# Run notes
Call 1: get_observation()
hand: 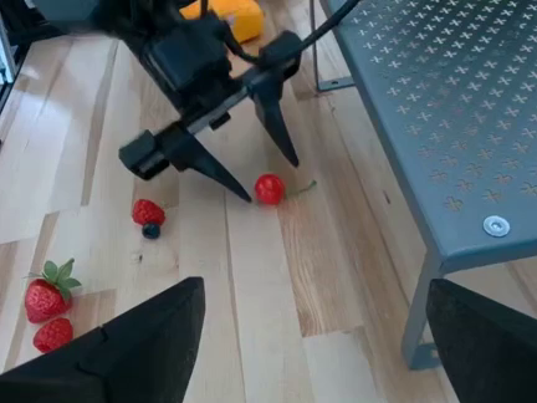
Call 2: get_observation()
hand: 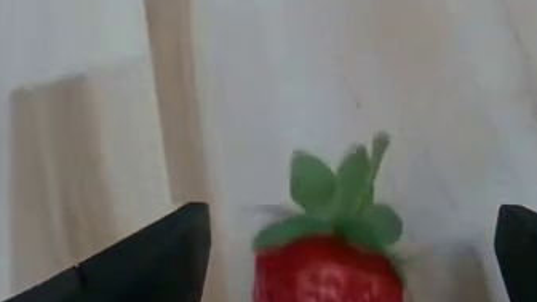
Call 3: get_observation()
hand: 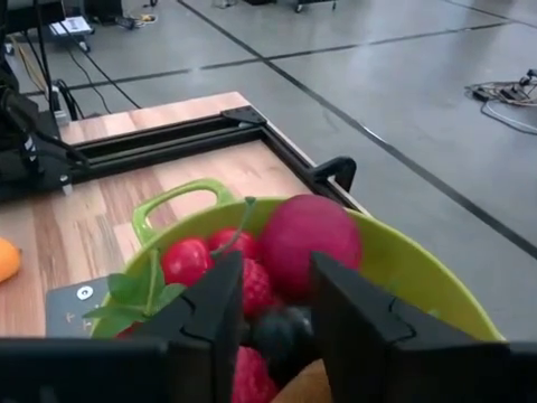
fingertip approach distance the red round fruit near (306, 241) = 0.04 m
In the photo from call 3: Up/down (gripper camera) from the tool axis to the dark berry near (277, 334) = down
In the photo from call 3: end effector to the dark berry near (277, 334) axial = 0.01 m
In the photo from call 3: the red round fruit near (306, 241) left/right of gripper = right
